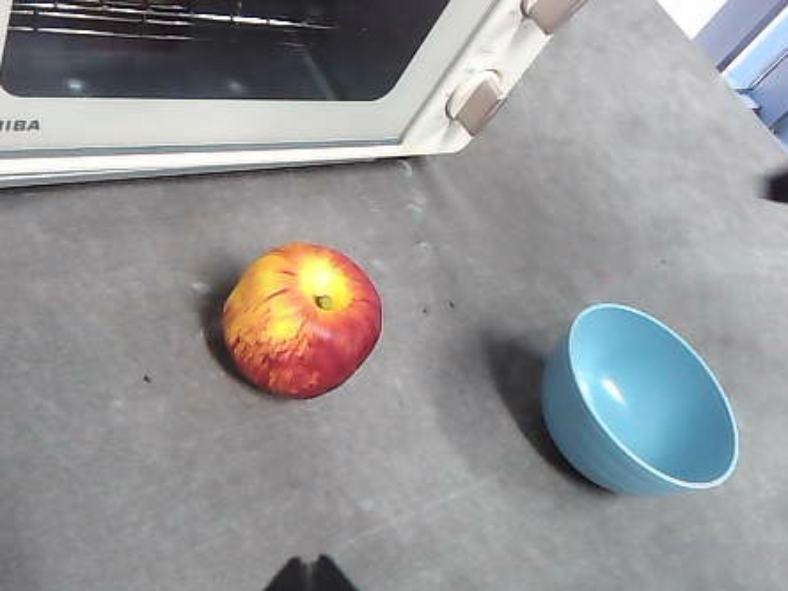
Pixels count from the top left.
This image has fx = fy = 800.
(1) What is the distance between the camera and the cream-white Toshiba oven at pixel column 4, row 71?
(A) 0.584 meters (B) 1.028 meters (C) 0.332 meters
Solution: C
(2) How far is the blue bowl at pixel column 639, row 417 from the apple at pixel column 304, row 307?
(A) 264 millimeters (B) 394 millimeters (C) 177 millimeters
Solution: A
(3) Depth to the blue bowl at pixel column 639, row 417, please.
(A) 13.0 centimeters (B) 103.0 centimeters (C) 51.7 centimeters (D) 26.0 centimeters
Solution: C
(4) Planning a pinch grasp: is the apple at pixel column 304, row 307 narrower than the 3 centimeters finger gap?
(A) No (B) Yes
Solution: A
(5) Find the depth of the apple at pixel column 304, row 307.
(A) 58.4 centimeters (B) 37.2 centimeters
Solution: B
